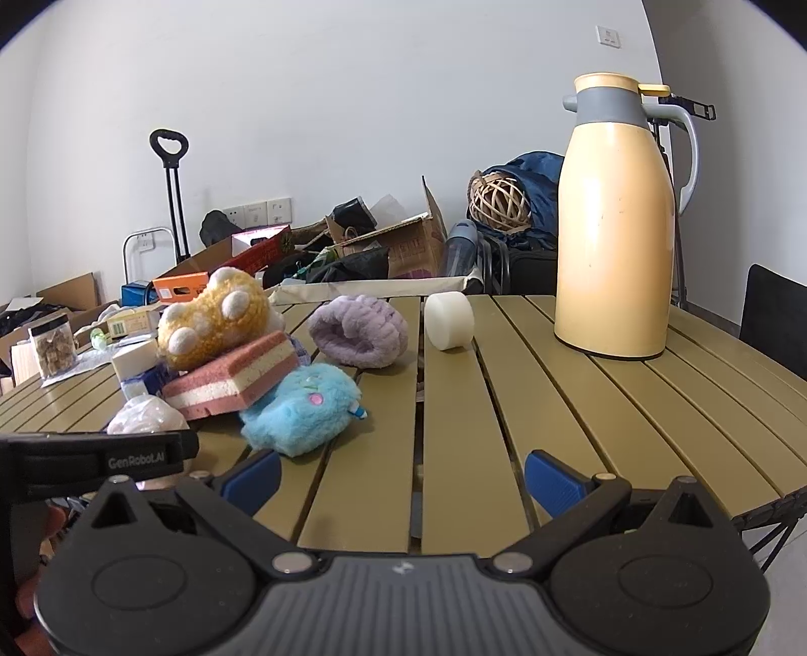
Is the strip of image to the left of the tall yellow thermos jug wider than the strip to its right?
Yes
Where, right or left, would the tall yellow thermos jug be in a left-right mirrored copy of the picture?
Left
